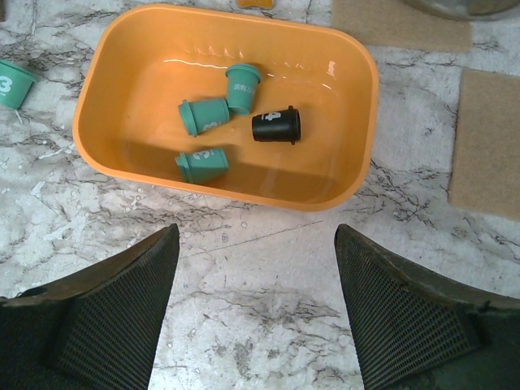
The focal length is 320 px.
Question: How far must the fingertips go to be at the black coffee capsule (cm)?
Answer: 16.7 cm

